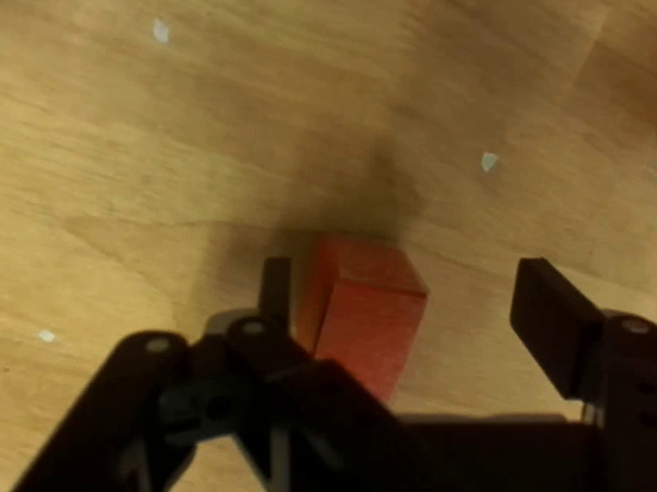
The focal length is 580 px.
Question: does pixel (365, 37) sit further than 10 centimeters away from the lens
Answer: Yes

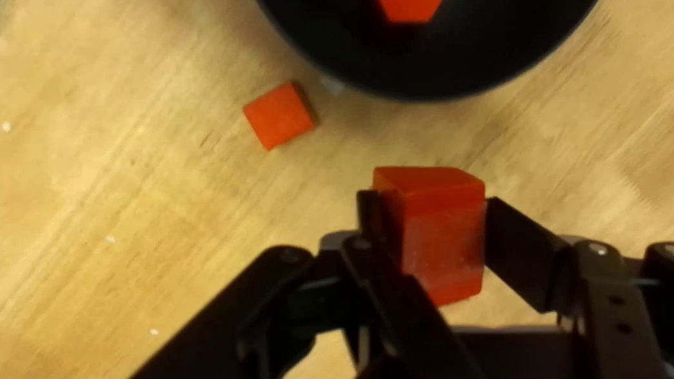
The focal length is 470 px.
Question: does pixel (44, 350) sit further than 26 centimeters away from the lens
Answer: Yes

